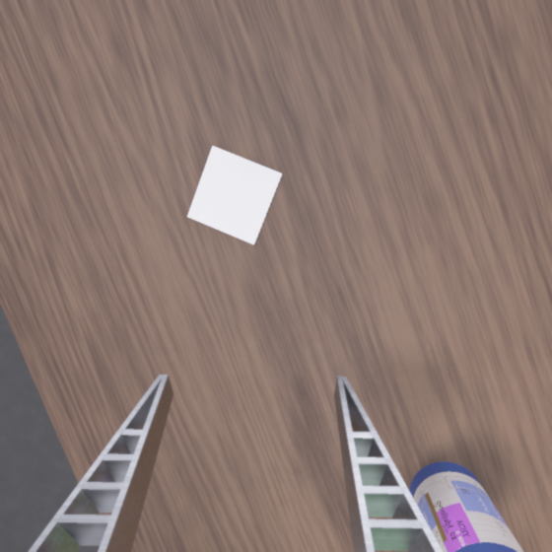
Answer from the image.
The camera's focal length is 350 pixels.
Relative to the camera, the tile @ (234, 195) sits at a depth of 33.6 centimeters.
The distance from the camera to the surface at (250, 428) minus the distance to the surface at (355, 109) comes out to 5.2 centimeters.
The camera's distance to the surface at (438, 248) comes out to 32.2 centimeters.
